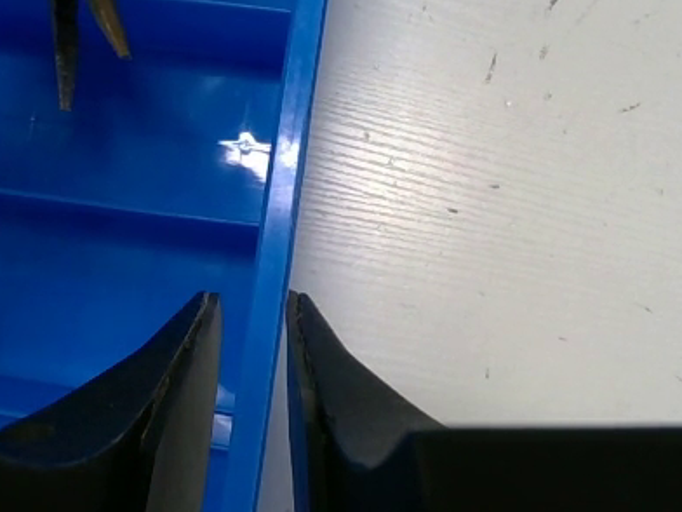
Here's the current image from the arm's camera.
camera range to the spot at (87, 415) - 0.080 meters
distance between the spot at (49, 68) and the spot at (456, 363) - 0.234 meters
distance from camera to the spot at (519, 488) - 0.033 meters
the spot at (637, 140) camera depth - 0.318 meters
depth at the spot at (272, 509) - 0.305 meters
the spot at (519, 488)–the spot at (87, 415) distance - 0.061 meters
